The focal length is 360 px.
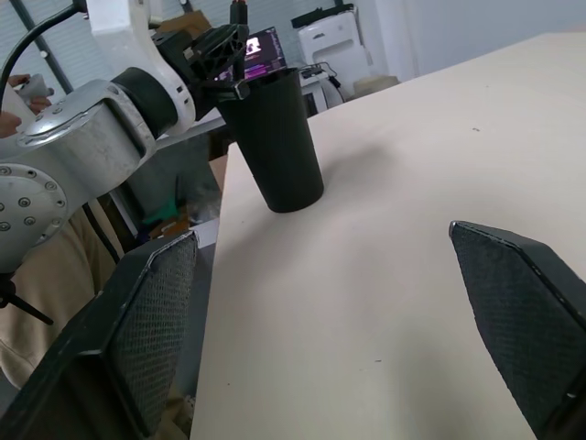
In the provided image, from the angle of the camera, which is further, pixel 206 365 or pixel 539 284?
pixel 206 365

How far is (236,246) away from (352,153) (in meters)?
0.187

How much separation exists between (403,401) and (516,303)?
0.105 m

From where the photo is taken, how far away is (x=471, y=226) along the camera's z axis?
0.094m

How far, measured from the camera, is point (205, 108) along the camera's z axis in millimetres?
285

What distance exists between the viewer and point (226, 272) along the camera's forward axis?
0.302m

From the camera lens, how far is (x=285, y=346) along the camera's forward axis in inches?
8.25

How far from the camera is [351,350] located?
0.628 feet

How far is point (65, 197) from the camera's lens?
21.6 centimetres

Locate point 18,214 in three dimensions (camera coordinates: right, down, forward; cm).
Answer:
(-15.2, -0.3, 20.2)

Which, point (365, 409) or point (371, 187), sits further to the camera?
point (371, 187)

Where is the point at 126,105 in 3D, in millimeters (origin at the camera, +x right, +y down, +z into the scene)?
(-102, -71, 226)

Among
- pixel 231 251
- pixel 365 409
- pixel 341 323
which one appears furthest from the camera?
pixel 231 251

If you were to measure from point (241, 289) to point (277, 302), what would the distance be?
40mm

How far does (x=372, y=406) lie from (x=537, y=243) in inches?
4.64

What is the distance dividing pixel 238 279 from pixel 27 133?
0.551 ft

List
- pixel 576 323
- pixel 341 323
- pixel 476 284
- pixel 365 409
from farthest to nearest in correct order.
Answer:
1. pixel 341 323
2. pixel 365 409
3. pixel 476 284
4. pixel 576 323

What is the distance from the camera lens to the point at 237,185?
1.526 ft

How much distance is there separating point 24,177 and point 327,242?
204 mm

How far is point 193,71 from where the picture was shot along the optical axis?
0.267 metres

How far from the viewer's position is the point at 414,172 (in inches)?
13.43

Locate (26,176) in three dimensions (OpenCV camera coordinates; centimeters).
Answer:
(-14.6, -2.4, 19.9)

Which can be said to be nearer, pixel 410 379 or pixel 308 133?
pixel 410 379
